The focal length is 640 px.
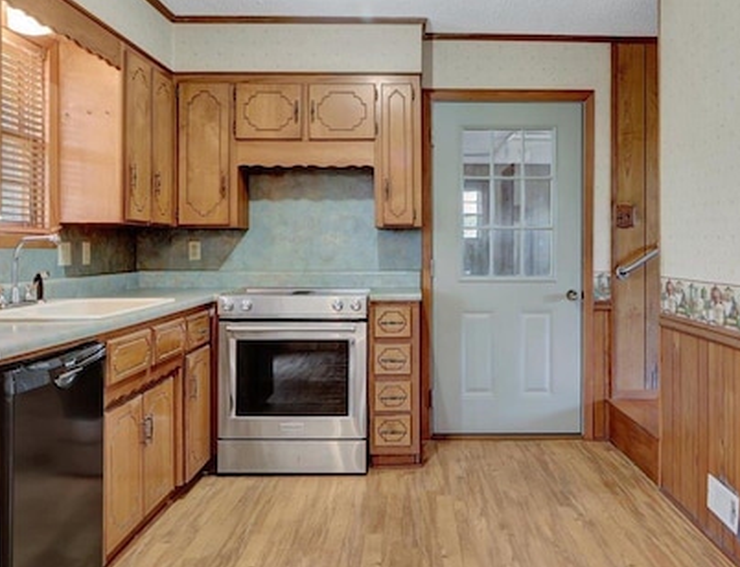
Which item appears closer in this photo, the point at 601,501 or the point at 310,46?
the point at 601,501

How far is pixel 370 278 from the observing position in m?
3.90

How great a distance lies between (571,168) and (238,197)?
6.42ft

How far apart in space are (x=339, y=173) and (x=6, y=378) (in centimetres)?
239

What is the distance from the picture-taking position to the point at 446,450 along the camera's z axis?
3.73 meters

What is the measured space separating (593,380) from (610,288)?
56cm

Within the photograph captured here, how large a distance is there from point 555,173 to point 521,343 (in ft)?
3.41

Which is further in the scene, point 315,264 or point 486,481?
point 315,264

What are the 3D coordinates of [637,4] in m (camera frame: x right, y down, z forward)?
(1.40, -1.45, 3.12)

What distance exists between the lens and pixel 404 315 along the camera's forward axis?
3389mm

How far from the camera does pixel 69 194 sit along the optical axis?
3.23 metres

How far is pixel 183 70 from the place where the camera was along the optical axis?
12.0 ft

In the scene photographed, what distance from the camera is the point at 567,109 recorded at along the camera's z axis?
146 inches

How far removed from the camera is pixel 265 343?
11.0 ft

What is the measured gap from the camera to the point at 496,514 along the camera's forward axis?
2831 mm

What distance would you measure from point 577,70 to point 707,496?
2432 millimetres

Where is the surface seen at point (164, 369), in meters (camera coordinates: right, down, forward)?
(-0.86, 0.36, 2.88)

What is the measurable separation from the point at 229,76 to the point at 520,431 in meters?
2.67

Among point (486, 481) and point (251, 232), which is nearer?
point (486, 481)

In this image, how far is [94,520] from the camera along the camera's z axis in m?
2.29

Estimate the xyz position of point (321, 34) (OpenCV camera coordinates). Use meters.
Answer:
(-0.26, -1.40, 3.55)
